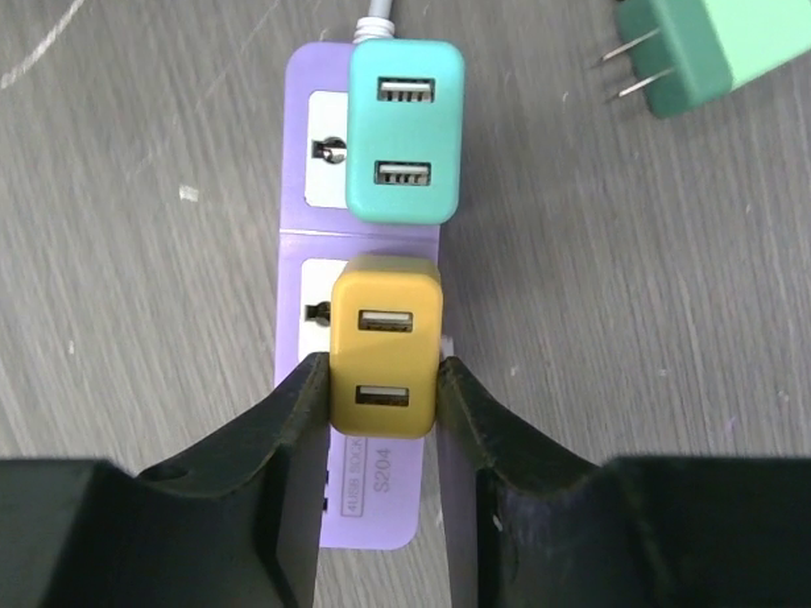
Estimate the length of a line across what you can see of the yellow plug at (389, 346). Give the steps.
True span: about 2.5 cm
Edges: (330, 343), (438, 349)
Span in the image = sqrt((438 - 330)^2 + (349 - 343)^2) = 108 px
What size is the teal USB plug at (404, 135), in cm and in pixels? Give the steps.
True span: about 3.9 cm
Edges: (401, 223), (408, 39)
Span in the image = sqrt((408 - 401)^2 + (223 - 39)^2) = 184 px
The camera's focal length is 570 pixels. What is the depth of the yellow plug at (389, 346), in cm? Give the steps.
Distance = focal length * true span / span in the image = 570 * 2.5 / 108 = 13.2 cm
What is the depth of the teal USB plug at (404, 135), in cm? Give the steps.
Distance = focal length * true span / span in the image = 570 * 3.9 / 184 = 12.1 cm
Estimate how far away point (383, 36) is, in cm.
18.2
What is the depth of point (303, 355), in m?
0.173
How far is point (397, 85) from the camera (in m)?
0.123
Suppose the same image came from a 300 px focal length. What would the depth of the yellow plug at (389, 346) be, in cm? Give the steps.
Distance = focal length * true span / span in the image = 300 * 2.5 / 108 = 6.9 cm
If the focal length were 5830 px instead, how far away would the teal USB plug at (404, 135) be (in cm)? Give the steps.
Distance = focal length * true span / span in the image = 5830 * 3.9 / 184 = 123.6 cm
